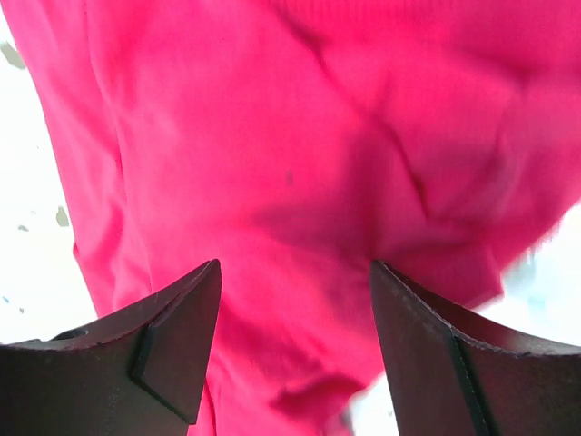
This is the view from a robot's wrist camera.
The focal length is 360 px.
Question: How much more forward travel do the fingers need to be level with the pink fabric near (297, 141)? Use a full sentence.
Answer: Only counting the approach direction, the pink fabric near (297, 141) is forward of the fingertip plane by 2.9 cm.

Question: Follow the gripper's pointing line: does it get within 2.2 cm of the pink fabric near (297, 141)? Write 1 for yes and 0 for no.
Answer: 0

